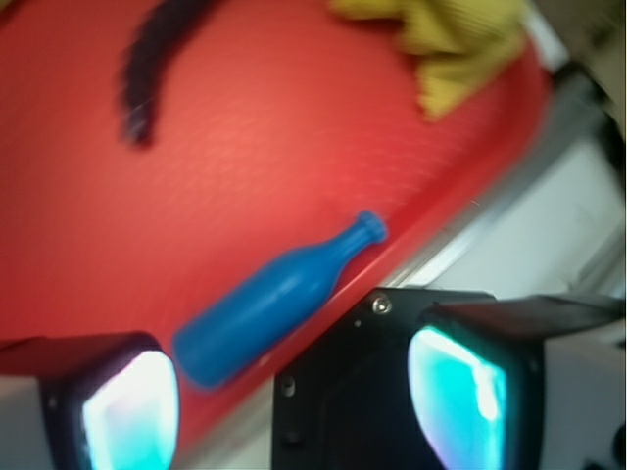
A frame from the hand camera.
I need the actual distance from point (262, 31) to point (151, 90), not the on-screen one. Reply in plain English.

In the real scene, point (262, 31) and point (151, 90) are separated by 0.066 m, point to point.

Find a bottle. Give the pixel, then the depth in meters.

(269, 307), 0.138 m

